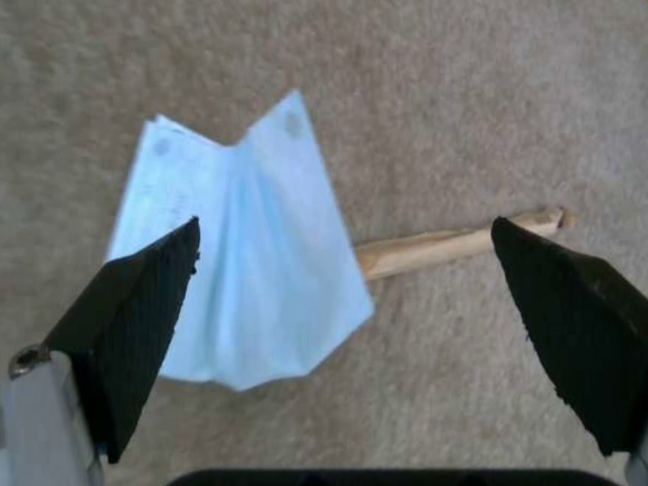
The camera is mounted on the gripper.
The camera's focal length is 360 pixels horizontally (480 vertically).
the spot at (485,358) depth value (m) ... 0.260
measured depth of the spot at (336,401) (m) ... 0.210
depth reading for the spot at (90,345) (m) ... 0.071
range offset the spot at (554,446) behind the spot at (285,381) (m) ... 0.073
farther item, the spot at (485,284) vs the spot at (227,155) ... spot at (485,284)
